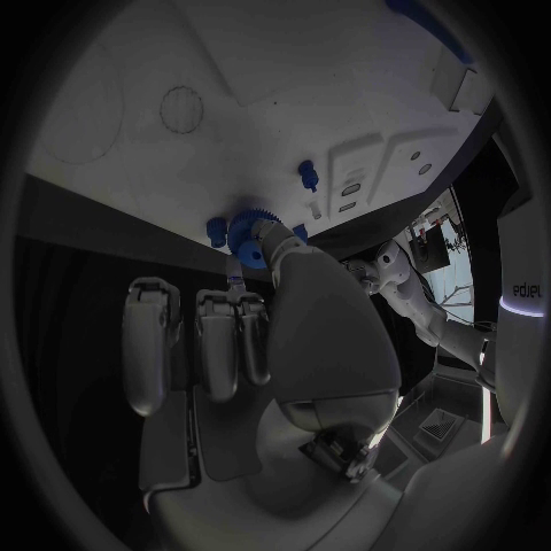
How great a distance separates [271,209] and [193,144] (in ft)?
0.34

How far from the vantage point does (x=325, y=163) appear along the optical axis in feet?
0.40

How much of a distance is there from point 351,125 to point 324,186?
0.217 feet

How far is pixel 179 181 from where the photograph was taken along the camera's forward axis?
0.303ft

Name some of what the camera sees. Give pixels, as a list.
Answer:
- board (276,69)

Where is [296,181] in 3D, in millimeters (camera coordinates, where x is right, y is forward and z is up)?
(23, 136, 72)

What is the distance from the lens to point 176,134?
0.06m

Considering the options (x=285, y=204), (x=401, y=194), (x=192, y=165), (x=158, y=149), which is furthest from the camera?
(x=401, y=194)

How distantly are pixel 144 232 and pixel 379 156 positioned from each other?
24.9 centimetres

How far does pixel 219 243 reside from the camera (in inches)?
6.04

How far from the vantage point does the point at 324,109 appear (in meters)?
0.07

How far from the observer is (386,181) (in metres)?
0.15

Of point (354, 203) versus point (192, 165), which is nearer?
point (192, 165)

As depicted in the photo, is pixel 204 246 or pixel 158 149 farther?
pixel 204 246

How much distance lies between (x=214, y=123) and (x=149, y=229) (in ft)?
0.36

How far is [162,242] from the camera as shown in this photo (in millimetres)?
152

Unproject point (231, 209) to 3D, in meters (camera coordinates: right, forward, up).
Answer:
(-0.040, 0.143, 0.052)

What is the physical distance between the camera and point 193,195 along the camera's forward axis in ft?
0.36
